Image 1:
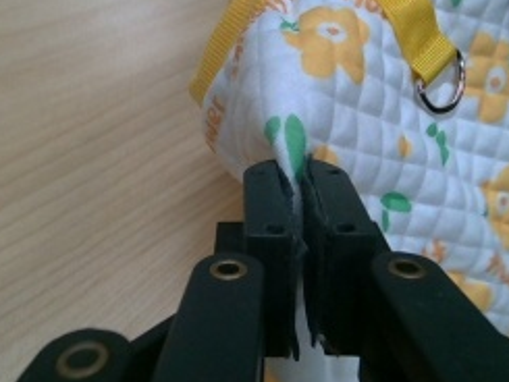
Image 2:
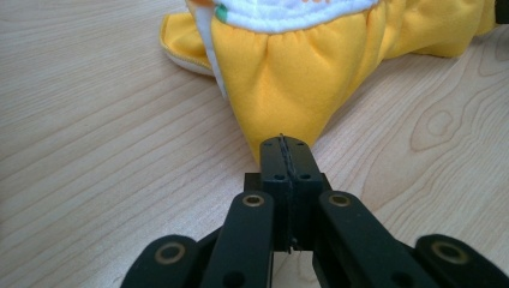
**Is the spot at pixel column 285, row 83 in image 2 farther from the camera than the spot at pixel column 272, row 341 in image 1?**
Yes

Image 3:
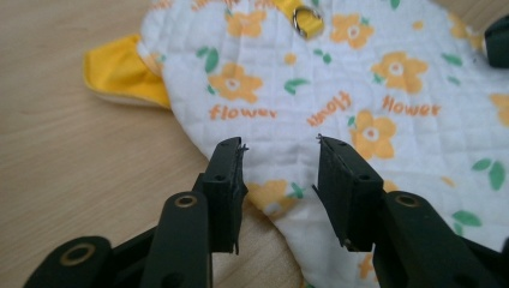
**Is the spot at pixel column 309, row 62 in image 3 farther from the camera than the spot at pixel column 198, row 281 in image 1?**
Yes

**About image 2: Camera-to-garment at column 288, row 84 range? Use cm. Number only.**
9.8

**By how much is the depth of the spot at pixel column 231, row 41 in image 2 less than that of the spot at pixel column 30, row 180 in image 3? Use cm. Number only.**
3.8

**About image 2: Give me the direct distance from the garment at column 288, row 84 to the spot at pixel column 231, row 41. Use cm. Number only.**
2.6

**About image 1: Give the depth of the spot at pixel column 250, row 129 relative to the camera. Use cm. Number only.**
11.6

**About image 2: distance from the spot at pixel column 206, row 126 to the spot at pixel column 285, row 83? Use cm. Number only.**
6.4

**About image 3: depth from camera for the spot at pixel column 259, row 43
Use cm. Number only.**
15.6

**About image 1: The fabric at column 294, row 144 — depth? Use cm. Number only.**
10.3

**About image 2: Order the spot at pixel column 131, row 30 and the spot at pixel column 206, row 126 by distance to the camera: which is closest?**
spot at pixel column 206, row 126

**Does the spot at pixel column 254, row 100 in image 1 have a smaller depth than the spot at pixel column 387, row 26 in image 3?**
Yes

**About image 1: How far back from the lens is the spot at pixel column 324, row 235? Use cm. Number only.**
7.5

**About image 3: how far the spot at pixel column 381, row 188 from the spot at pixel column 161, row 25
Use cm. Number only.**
15.2

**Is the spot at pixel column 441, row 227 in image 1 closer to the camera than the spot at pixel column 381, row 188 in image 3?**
No

